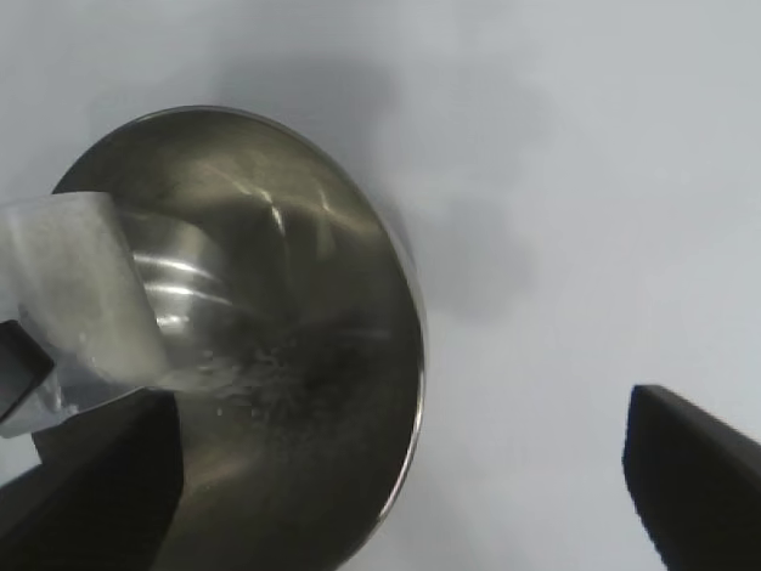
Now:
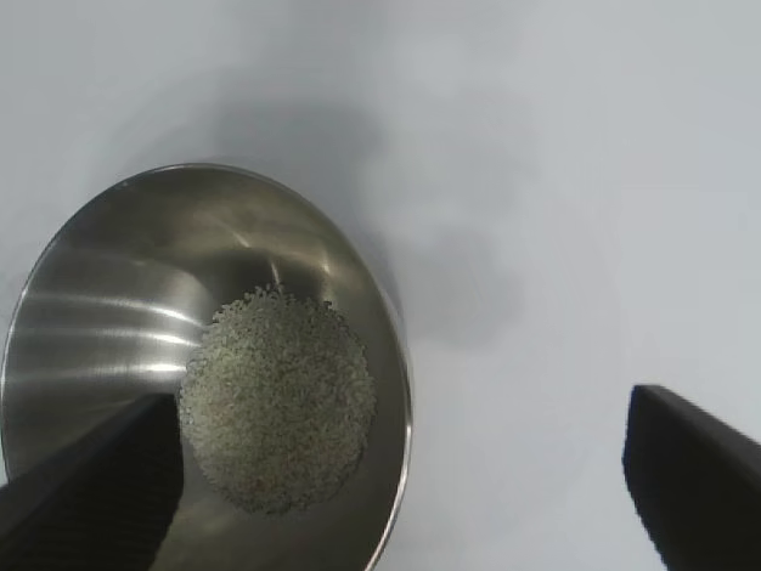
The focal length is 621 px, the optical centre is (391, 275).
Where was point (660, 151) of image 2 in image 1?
[676, 71]
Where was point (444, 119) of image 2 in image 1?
[448, 53]
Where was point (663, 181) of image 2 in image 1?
[680, 103]
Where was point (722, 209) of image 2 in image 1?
[743, 128]
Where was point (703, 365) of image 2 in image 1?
[725, 290]
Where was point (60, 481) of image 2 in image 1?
on the gripper
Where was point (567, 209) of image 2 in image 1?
[580, 139]
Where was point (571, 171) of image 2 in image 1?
[584, 99]
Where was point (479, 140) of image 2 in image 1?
[486, 72]
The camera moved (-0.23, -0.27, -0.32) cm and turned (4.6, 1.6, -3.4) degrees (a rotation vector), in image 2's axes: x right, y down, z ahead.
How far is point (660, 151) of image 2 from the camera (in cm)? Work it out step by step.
In image 1: (676, 71)
Lens distortion: small
Corrected for the turn = (676, 71) rotated by (-4.6, -1.6, 3.4) degrees = (659, 143)
Shift in y = 143 - 151 = -8 px, too small to triangulate
Estimated depth ≈ 29.0 cm
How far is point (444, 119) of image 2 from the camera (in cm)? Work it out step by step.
In image 1: (448, 53)
Lens distortion: small
Corrected for the turn = (448, 53) rotated by (-4.6, -1.6, 3.4) degrees = (441, 111)
Shift in y = 111 - 119 = -8 px, too small to triangulate
Estimated depth ≈ 31.6 cm
